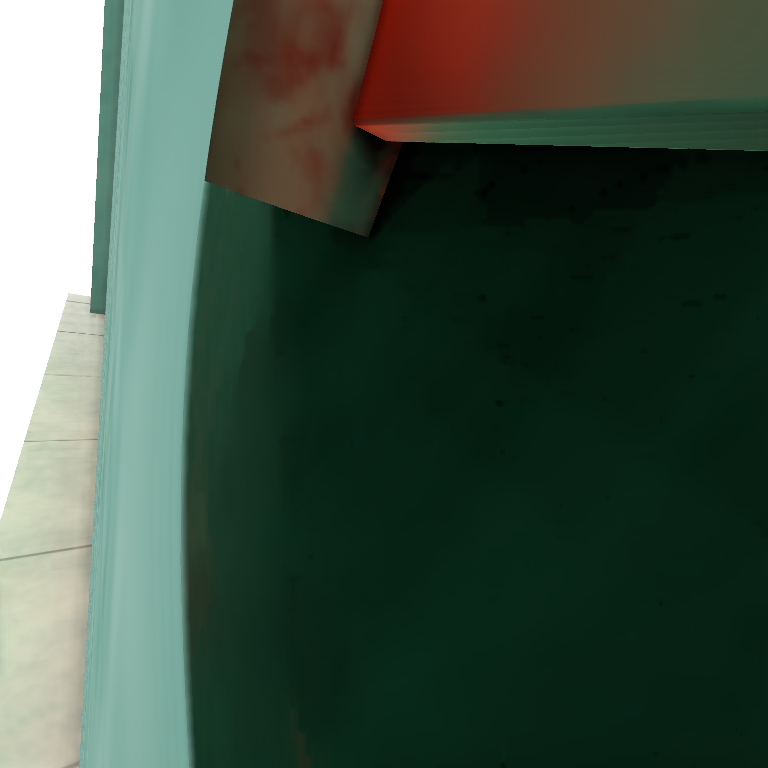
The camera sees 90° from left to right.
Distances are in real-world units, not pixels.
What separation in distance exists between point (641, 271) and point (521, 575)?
8.9 centimetres

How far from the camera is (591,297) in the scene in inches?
3.99

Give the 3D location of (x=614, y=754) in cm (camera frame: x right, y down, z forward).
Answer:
(5.5, 8.9, 9.2)

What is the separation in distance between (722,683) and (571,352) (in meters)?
0.076

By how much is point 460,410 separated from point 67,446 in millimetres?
1997

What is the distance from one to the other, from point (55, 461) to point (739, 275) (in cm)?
199.9

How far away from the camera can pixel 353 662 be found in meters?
0.183

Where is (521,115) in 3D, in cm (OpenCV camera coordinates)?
(3.3, -6.5, 9.3)

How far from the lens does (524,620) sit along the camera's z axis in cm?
11.2

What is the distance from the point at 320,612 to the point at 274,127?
23.6cm

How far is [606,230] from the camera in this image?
9.9 cm

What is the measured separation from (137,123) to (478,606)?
0.503 feet

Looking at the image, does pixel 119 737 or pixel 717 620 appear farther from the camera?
pixel 717 620

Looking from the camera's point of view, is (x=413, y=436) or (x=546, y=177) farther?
(x=413, y=436)

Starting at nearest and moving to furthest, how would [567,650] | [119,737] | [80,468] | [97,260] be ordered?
1. [119,737]
2. [567,650]
3. [80,468]
4. [97,260]

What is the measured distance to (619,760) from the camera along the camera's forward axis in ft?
0.298

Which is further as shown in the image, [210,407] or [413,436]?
[210,407]

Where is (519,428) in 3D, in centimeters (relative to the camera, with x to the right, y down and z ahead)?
(4.1, 1.4, 11.7)

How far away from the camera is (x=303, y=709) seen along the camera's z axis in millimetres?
221

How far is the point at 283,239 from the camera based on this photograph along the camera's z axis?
0.928ft

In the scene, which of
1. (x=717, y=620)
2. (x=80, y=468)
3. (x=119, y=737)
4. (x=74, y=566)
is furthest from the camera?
(x=80, y=468)

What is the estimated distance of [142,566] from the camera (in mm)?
28

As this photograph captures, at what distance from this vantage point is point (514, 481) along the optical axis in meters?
0.117
